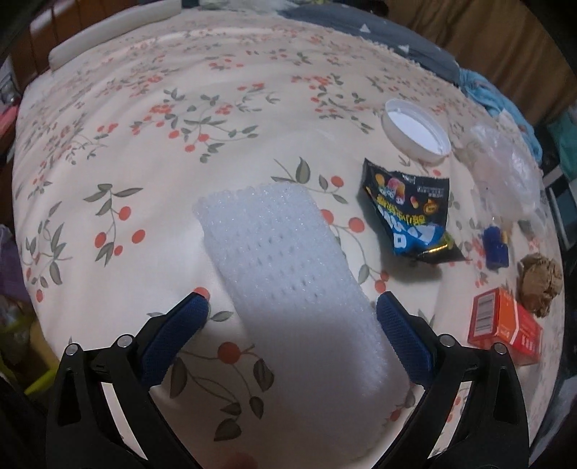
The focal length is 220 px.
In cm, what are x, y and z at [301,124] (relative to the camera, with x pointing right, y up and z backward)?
(1.3, 9.8, -17.8)

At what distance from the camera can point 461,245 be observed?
0.493 feet

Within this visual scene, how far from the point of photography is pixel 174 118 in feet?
0.540

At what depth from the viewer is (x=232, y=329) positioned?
0.104m

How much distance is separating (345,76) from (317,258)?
282mm

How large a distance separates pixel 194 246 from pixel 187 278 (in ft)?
0.063

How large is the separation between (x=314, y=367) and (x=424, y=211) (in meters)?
0.131

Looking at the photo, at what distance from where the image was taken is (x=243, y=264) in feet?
0.391

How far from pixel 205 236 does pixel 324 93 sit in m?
0.208

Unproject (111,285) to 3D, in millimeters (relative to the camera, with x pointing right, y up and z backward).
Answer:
(-104, -30, -100)

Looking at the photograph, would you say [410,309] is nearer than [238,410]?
No

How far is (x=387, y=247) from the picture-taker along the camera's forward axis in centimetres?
13.7

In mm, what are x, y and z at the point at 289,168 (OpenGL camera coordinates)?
(2, 48, -153)

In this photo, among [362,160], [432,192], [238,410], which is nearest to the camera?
[238,410]

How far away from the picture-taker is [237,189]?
5.48 inches

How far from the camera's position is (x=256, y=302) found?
0.366 ft

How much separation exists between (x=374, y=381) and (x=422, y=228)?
0.103 m

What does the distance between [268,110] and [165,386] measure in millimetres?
223

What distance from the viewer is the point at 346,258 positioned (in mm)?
129

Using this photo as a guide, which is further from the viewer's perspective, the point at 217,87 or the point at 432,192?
the point at 217,87

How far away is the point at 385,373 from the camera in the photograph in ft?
0.333

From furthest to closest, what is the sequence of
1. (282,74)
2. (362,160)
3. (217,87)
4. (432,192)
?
(282,74), (217,87), (362,160), (432,192)

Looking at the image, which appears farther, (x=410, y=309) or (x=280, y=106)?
(x=280, y=106)
